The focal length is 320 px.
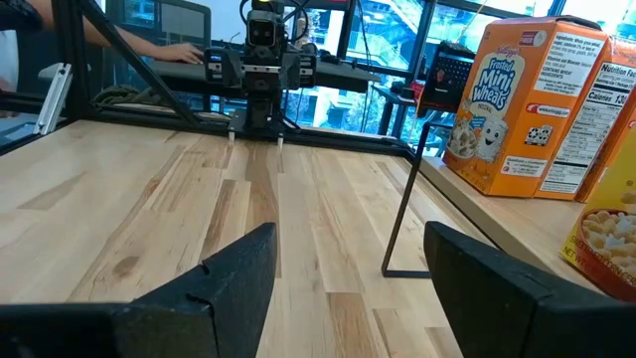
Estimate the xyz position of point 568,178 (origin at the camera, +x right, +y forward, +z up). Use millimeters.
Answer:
(193, 253, 1)

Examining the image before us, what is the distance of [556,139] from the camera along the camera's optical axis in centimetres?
22.8

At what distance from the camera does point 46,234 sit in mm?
337

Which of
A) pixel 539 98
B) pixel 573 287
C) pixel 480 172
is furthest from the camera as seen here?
pixel 480 172

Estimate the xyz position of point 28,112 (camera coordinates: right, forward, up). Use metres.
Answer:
(-0.604, 0.651, 0.136)

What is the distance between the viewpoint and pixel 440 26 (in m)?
3.695

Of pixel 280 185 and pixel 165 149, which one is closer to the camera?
pixel 280 185

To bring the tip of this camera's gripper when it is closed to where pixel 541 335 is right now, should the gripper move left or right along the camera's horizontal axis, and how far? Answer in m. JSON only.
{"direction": "right", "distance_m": 0.027}

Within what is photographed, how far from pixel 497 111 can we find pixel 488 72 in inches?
1.46

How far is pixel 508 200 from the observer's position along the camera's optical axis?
244mm

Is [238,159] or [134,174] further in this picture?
[238,159]

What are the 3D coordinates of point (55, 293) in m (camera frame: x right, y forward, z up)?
(-0.231, 0.274, -0.098)

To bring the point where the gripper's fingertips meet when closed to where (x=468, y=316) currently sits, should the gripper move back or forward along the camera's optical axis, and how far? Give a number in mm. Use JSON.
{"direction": "back", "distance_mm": 31}

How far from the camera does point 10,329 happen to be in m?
0.036

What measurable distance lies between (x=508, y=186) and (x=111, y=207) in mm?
438

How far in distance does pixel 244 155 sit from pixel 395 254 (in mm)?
361

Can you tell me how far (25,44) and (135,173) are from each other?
11.611 feet

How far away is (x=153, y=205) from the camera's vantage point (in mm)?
424

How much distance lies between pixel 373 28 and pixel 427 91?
1691 millimetres

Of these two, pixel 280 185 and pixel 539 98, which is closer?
pixel 539 98

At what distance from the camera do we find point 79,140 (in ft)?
1.864

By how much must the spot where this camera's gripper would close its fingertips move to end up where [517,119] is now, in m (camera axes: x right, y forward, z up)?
(0.121, 0.109, 0.059)

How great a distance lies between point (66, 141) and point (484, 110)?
65.1 centimetres

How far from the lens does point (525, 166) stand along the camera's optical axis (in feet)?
0.768

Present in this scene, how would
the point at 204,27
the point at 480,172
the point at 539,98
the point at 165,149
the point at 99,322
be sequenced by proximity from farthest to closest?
the point at 204,27 → the point at 165,149 → the point at 480,172 → the point at 539,98 → the point at 99,322

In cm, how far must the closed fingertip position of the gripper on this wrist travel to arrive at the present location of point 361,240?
33.4

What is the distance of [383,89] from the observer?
2909mm
